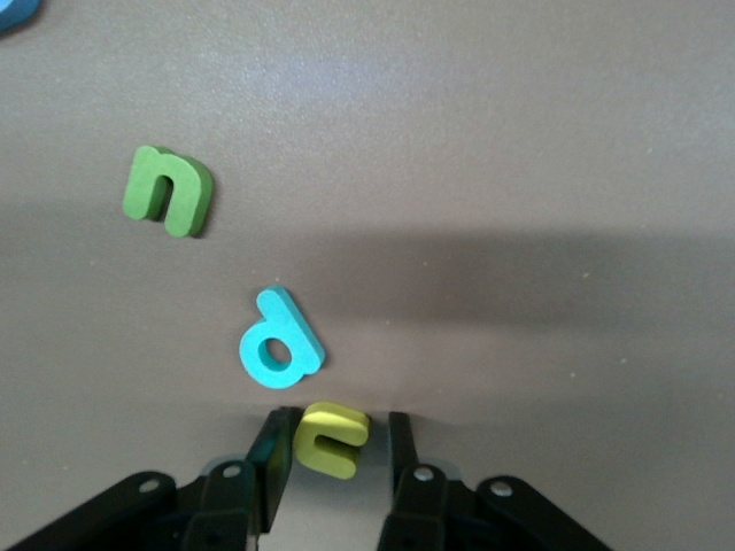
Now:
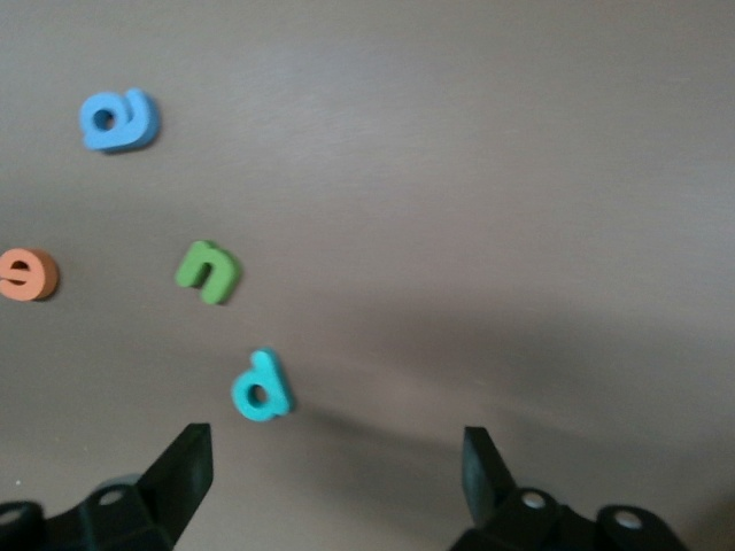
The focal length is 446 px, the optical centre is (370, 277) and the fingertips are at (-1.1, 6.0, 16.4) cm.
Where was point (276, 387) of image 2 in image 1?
[298, 337]
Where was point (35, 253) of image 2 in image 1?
out of view
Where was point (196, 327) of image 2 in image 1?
[170, 276]
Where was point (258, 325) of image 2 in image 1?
[255, 258]
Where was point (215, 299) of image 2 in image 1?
[186, 228]
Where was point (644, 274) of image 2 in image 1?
out of view
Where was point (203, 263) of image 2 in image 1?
[158, 177]
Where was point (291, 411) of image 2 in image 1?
[323, 366]
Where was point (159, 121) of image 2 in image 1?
out of view
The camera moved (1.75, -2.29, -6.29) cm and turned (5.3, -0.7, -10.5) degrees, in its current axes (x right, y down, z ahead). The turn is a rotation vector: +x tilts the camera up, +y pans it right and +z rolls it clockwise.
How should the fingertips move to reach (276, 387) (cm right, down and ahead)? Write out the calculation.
In image 1: (298, 337)
Lens distortion: small
With the camera's turn undone = (298, 337) rotated by (-5.3, 0.7, 10.5) degrees = (289, 365)
Parallax in y = 365 - 387 = -22 px
Pixels from centre = 365 - 277 = 88 px
Depth = (focal length * move down - pixels from centre * move ahead) / parallax = (446 * (-2.29) - 88 * (-6.29)) / (-22) = (-1021.34 - (-553.52)) / (-22) = -467.82 / (-22) = 21.3 cm
Right of the camera = (x - centre x) * depth / focal length = (276 - 370) * 21.3 / 446 = -4.5 cm
Down from the camera = (y - centre y) * depth / focal length = (387 - 277) * 21.3 / 446 = 5.3 cm
Offset = (right, down, depth) - fingertips = (-4.5, 5.3, 21.3) - (-1.1, 6.0, 16.4) = (-3.4, -0.7, 4.9) cm
If I closed now, would that point be between the fingertips? no
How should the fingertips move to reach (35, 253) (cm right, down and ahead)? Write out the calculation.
In image 1: out of view, so can't triangulate
Estimated depth ~ 21.2 cm
Right of the camera ~ -16.2 cm
Down from the camera ~ -1.2 cm
Offset = (right, down, depth) - fingertips = (-16.2, -1.2, 21.2) - (-1.1, 6.0, 16.4) = (-15.1, -7.2, 4.8) cm
If I closed now, would that point be between the fingertips? no
